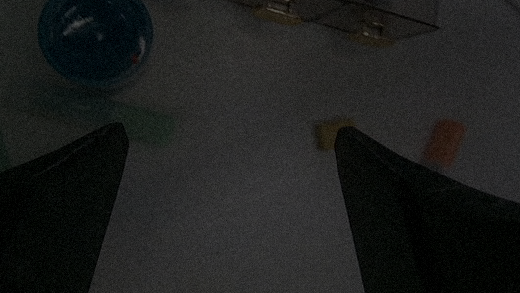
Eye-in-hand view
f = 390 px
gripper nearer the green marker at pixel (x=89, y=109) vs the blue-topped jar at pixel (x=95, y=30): blue-topped jar
